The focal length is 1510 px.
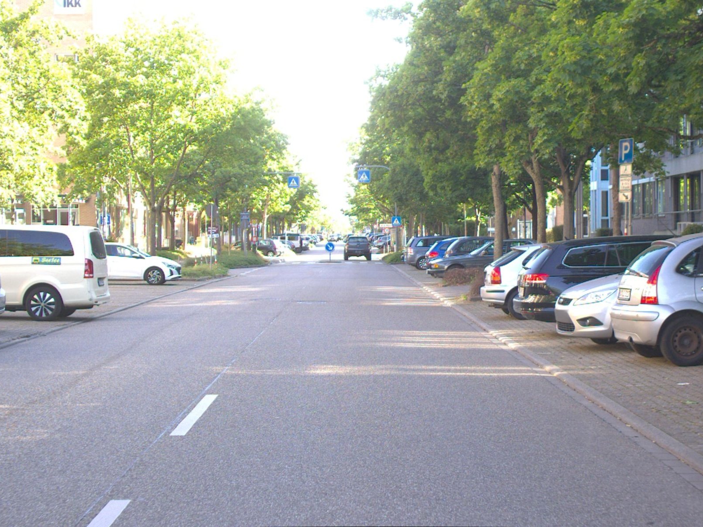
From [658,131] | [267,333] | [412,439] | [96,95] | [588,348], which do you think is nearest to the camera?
[412,439]

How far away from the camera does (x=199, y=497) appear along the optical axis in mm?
9012

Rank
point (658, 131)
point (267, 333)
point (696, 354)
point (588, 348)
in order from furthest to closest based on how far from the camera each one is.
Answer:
point (658, 131) → point (267, 333) → point (588, 348) → point (696, 354)

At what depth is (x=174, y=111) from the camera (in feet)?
188

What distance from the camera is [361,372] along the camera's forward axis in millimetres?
16849

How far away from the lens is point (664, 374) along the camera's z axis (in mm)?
16321

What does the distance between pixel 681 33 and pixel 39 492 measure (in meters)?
15.9

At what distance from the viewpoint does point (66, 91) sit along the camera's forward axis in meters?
54.3

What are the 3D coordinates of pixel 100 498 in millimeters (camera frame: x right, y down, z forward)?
(-1481, 1375, 8899)

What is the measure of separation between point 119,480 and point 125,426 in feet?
9.14

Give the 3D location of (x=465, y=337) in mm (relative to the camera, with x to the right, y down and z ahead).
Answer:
(1692, 1106, 22454)

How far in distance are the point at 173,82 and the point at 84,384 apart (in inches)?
1634

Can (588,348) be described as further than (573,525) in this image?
Yes

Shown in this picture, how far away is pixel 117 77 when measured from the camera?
56.8 metres

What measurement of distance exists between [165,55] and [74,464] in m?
49.5

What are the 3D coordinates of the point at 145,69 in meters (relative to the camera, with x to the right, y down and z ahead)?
(-7.89, -7.41, 57.80)

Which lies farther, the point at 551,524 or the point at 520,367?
the point at 520,367

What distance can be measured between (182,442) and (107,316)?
1847cm

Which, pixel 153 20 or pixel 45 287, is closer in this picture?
pixel 45 287

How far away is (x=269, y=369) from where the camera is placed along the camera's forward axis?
56.8 feet

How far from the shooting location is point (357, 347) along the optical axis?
806 inches

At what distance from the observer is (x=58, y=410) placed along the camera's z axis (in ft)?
44.4

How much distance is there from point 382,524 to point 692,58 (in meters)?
15.8
